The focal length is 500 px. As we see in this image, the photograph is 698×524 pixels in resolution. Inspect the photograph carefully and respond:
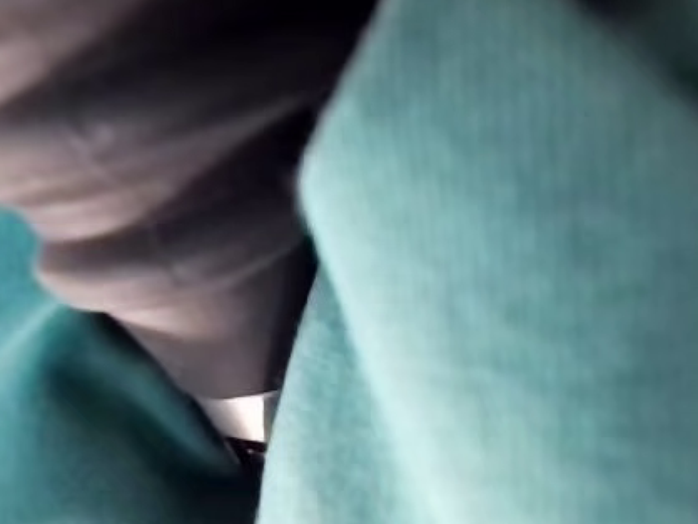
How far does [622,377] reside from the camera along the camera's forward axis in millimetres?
46

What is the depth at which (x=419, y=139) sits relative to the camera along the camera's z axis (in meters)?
0.052

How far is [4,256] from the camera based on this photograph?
74 mm

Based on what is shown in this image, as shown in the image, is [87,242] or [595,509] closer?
[595,509]

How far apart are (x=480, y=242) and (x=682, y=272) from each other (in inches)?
0.72

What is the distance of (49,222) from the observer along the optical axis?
0.068 meters

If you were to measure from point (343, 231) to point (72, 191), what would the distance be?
34 millimetres

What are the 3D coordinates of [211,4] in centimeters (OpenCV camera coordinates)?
(-1.3, -2.4, 5.1)

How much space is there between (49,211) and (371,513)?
2.20 inches

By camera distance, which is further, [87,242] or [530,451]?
[87,242]

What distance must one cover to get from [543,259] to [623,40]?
0.067 feet

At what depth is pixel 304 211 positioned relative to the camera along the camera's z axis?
62 millimetres

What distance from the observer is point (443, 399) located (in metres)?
0.053

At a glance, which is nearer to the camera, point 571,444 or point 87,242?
point 571,444

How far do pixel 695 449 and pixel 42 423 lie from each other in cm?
7.9

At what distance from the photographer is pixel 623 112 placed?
0.048 m

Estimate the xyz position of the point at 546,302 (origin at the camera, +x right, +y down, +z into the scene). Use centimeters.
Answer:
(1.9, 0.4, 4.9)

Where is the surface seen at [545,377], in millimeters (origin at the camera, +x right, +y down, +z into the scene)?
(19, 11, 48)

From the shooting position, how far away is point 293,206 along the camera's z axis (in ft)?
0.214

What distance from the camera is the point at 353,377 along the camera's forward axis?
62 millimetres

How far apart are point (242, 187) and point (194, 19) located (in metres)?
0.019
